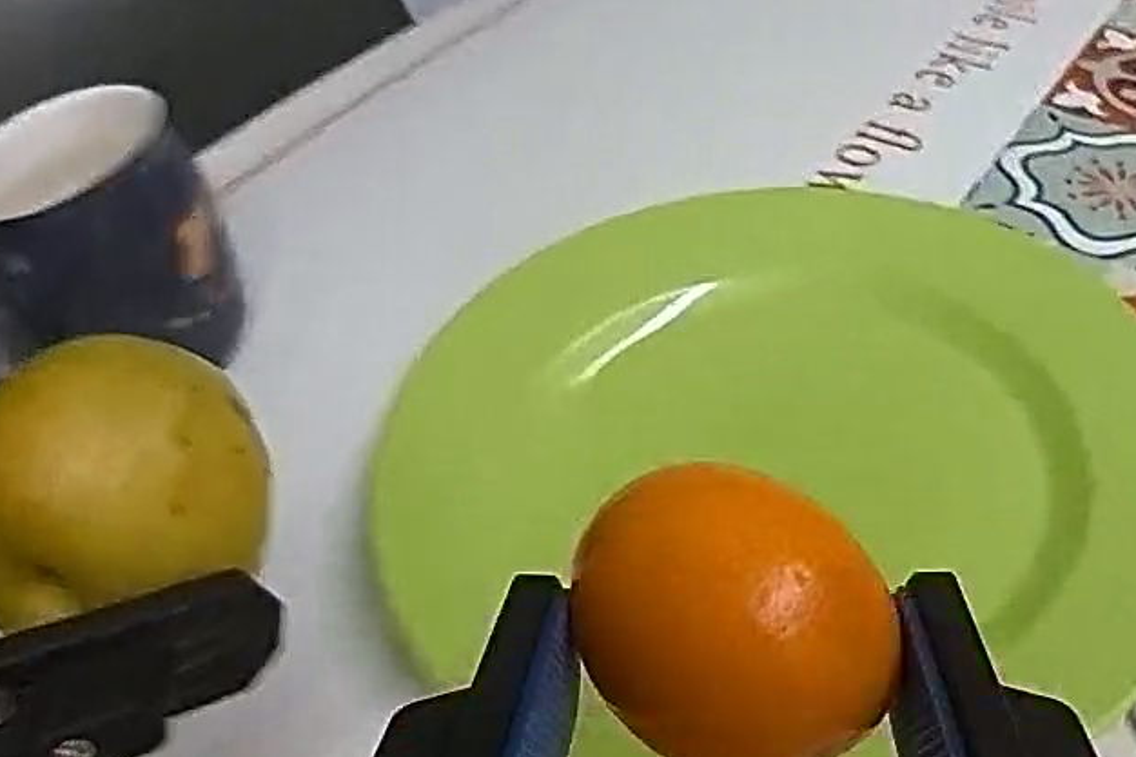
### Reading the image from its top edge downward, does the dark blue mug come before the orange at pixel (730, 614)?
Yes.

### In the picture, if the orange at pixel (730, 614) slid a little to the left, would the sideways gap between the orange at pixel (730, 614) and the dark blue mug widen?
No.

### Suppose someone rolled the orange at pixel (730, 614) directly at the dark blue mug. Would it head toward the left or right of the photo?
Left.

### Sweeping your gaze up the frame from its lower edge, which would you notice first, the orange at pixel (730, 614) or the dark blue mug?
The orange.

